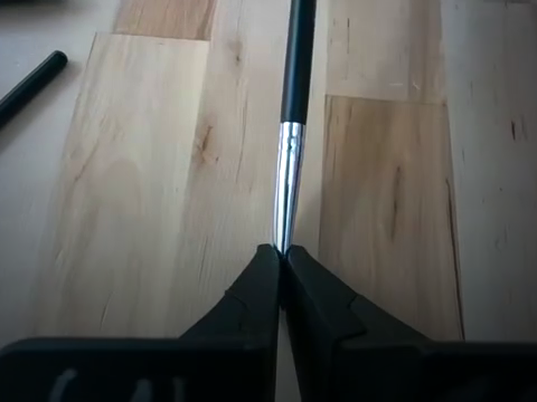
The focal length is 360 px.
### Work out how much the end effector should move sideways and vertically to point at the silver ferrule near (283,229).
0.3 cm left, then 2.0 cm up

